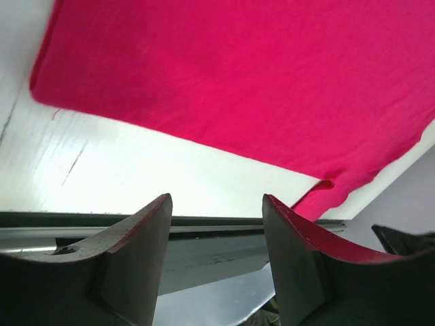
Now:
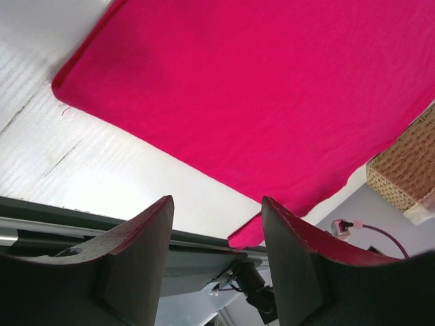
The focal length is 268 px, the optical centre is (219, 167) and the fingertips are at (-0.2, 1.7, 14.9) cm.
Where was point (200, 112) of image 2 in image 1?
[217, 86]
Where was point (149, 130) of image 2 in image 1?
[161, 118]
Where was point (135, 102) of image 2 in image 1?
[134, 90]
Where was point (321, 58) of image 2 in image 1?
out of view
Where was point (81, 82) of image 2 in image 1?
[59, 77]
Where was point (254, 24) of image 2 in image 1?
out of view
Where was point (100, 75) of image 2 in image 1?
[81, 64]
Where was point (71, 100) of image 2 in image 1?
[54, 101]
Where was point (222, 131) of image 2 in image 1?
[251, 104]
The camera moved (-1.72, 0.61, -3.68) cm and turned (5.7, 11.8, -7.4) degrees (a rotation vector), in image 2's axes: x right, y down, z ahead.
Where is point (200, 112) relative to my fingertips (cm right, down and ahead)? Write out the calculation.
In image 1: (217, 86)
Lens distortion: small
Without the rotation = (217, 86) rotated by (-5.7, -11.8, 7.4) degrees = (171, 110)
Disparity in x = 171 − 200 = -29 px
Pixels from centre = 171 − 219 = -48 px
Depth = (focal length × move right − pixels from centre × move ahead) ÷ disparity = (268 × (-1.72) − (-48) × (-3.68)) ÷ (-29) = (-460.96 − 176.64) ÷ (-29) = -637.6 ÷ (-29) = 22.0 cm
Right of the camera = (x − centre x) × depth ÷ focal length = (200 − 219) × 22.0 ÷ 268 = -1.6 cm
Down from the camera = (y − centre y) × depth ÷ focal length = (112 − 167) × 22.0 ÷ 268 = -4.5 cm
From the fingertips = (right, down, depth) − fingertips = (-1.6, -4.5, 22.0) − (-0.2, 1.7, 14.9) = (-1.4, -6.2, 7.1) cm
Between the fingers? no
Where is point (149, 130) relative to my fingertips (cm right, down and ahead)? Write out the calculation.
In image 1: (161, 118)
Lens distortion: small
Without the rotation = (161, 118) rotated by (-5.7, -11.8, 7.4) degrees = (107, 132)
Disparity in x = 107 − 149 = -42 px
Pixels from centre = 107 − 219 = -112 px
Depth = (focal length × move right − pixels from centre × move ahead) ÷ disparity = (268 × (-1.72) − (-112) × (-3.68)) ÷ (-42) = (-460.96 − 412.16) ÷ (-42) = -873.12 ÷ (-42) = 20.8 cm
Right of the camera = (x − centre x) × depth ÷ focal length = (149 − 219) × 20.8 ÷ 268 = -5.4 cm
Down from the camera = (y − centre y) × depth ÷ focal length = (130 − 167) × 20.8 ÷ 268 = -2.9 cm
From the fingertips = (right, down, depth) − fingertips = (-5.4, -2.9, 20.8) − (-0.2, 1.7, 14.9) = (-5.2, -4.6, 5.9) cm
Between the fingers? no
